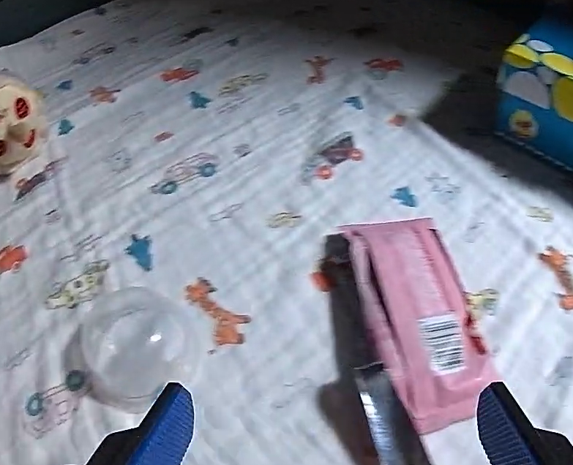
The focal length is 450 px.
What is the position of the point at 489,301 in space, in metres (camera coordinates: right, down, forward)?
(0.118, 0.039, 0.241)

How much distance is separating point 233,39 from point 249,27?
0.107 ft

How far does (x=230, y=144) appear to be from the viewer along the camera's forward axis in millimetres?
347

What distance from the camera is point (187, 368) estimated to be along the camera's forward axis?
0.229 m

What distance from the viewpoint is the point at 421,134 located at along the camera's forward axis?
340 mm

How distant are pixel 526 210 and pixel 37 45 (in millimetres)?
563

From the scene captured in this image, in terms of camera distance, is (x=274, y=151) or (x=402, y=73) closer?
(x=274, y=151)

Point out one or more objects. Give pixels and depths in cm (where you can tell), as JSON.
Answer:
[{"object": "clear plastic dome lid", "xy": [132, 356]}, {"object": "pink snack wrapper", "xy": [418, 312], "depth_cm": 22.2}, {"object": "small skull toy", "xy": [4, 133], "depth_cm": 31.4}]

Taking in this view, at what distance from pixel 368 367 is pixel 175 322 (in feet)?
0.371

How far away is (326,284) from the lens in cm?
25.9

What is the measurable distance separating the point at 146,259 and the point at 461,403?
0.205m

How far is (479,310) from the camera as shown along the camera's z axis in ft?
0.781

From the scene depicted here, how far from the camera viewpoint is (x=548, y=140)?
0.297 metres

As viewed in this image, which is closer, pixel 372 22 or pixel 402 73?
pixel 402 73

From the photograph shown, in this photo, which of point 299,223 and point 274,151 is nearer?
point 299,223

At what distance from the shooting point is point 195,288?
263 mm

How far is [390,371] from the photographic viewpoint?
202 millimetres

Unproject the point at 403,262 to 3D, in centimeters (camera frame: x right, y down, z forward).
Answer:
(6.4, 1.6, 24.0)
